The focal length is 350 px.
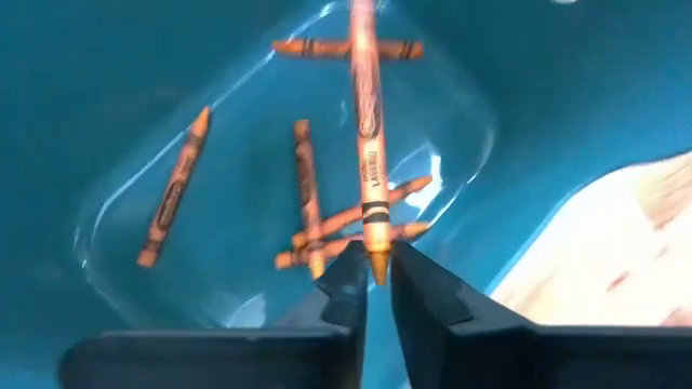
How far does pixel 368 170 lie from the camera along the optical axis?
106mm

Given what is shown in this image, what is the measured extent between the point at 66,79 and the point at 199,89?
2.80 inches

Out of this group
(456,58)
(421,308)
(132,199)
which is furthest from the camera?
(456,58)

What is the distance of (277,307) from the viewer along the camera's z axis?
19.7cm

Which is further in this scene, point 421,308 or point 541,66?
point 541,66

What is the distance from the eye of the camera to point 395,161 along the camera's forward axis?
0.211m

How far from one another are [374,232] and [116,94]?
13.2cm

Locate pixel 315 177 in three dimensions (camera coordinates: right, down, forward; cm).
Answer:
(-1.9, -1.1, 19.9)

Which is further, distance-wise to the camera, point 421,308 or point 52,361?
point 52,361

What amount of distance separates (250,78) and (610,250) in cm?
25.2

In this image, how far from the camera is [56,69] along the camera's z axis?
0.397ft

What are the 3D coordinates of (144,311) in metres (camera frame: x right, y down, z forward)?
(-0.108, 0.060, 0.184)

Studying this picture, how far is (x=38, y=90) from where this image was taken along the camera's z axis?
0.395 feet

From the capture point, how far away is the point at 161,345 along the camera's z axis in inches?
1.38

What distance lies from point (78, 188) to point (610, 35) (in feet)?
0.813

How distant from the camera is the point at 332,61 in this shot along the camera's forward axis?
0.690 feet

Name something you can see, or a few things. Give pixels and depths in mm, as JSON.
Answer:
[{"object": "red crayon", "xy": [368, 129], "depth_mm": 109}]

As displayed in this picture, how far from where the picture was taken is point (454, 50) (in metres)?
0.207
